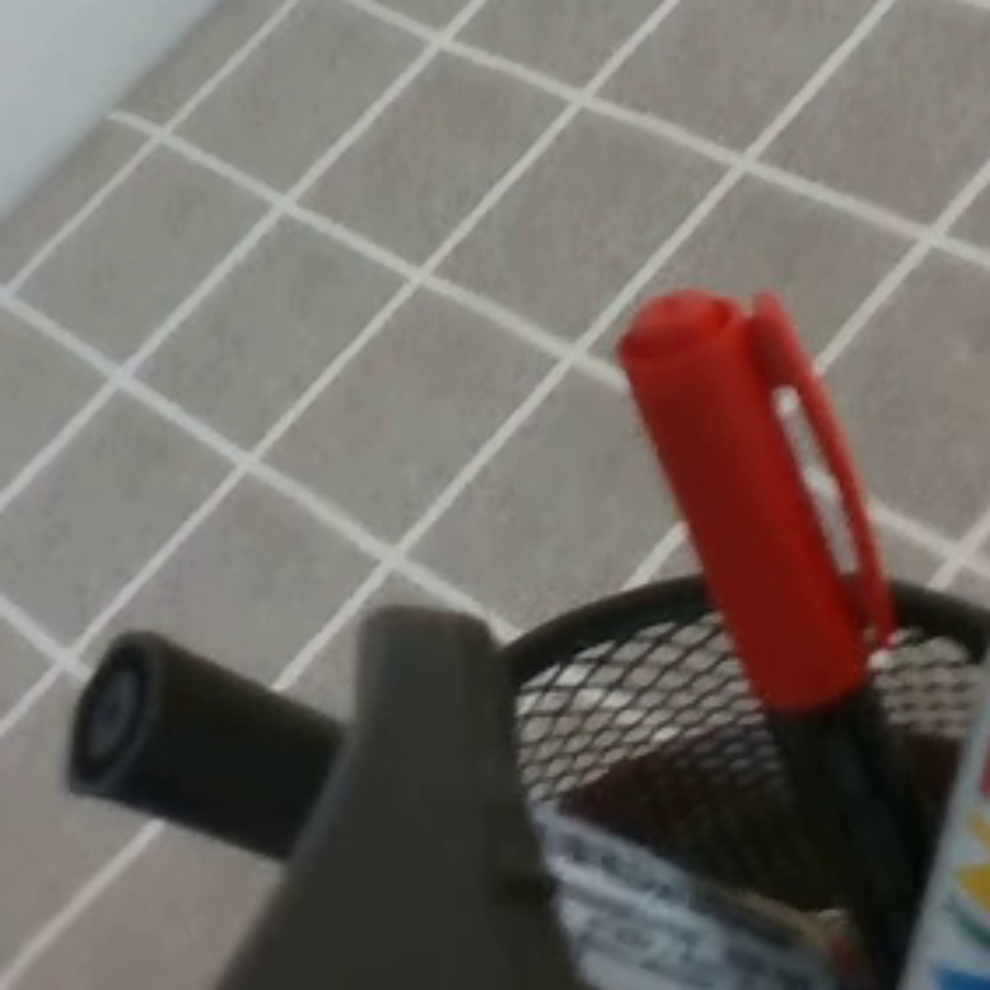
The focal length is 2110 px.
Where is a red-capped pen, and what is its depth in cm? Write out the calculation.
Location: (708, 365)
Edges: (741, 654), (887, 596)
Size in pixels = √((887 - 741)² + (654 - 596)²) = 157 px
True size ≈ 1.5 cm
Distance from the camera = focal length · true size / size in pixels = 2110 · 1.5 / 157 = 20.2 cm
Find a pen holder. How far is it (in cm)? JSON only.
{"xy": [645, 736], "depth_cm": 22.3}
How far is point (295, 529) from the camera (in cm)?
37.0
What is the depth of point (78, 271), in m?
0.43
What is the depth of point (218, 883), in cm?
33.2
